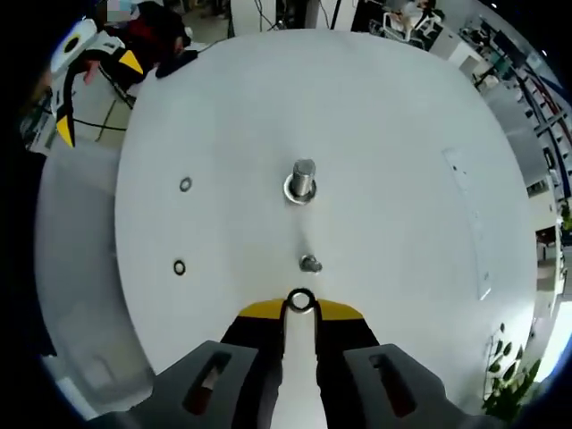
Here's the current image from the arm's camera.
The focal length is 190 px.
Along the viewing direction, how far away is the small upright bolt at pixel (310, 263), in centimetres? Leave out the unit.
19.8
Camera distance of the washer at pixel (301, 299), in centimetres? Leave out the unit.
12.7
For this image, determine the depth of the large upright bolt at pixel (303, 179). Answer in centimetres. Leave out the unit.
16.0
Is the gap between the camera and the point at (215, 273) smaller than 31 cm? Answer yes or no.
Yes
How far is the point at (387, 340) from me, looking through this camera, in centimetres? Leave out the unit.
18.6
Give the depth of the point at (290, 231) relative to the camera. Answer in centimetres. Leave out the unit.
21.0
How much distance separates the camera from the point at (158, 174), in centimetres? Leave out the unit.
21.8
